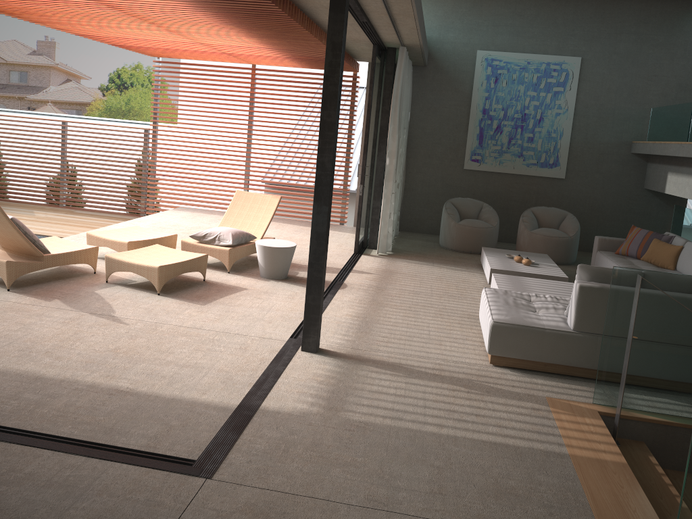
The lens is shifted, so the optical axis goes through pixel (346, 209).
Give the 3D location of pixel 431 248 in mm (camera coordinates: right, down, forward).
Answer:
(1350, 615, 9431)

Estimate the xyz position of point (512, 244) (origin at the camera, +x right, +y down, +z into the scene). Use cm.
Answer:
(293, 61, 1051)

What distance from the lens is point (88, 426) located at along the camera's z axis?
3.30 metres

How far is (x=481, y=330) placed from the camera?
18.1 feet

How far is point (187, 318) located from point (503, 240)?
684 centimetres

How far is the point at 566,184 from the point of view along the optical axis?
33.9 feet

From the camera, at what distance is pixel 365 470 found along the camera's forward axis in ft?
10.1

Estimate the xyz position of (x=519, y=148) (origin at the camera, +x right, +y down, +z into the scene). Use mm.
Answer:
(3004, -1058, 10349)

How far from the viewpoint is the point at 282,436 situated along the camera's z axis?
3.34 metres

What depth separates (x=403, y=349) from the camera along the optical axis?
488 cm

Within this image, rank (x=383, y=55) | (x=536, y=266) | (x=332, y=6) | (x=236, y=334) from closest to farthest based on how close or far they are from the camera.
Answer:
(x=332, y=6) → (x=236, y=334) → (x=536, y=266) → (x=383, y=55)

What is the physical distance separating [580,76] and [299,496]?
30.0 ft

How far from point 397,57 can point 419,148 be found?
1803 mm

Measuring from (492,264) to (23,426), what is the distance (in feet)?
17.9

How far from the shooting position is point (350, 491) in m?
2.89

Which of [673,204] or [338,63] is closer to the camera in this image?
[338,63]

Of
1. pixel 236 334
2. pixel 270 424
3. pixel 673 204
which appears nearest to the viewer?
pixel 270 424

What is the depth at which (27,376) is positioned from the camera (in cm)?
384

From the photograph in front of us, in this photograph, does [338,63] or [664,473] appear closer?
[664,473]

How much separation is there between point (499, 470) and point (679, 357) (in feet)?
5.56

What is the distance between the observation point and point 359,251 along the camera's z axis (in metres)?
8.66

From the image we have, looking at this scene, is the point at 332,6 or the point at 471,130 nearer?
the point at 332,6

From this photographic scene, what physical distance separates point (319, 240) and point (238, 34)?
387 centimetres
